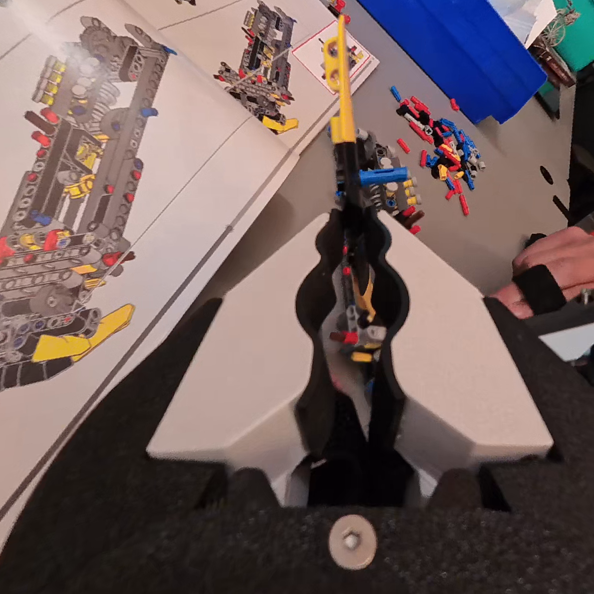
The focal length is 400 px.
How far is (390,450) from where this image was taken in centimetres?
22.9

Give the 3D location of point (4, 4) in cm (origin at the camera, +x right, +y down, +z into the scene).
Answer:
(-11.1, -11.5, 16.7)

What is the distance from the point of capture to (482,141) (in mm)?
481

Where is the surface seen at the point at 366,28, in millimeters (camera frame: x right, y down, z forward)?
(80, -301, 417)

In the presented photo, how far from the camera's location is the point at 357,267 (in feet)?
0.47

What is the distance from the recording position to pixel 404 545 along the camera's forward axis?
2.00 inches

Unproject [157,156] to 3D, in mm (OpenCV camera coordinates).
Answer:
(-59, -63, 184)

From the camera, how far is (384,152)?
0.31 m

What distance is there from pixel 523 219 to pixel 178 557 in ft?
1.71

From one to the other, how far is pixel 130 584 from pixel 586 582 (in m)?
0.05

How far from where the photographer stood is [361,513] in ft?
0.18

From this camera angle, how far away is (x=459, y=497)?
57 mm

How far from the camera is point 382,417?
0.23 m

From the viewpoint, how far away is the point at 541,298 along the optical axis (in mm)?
225
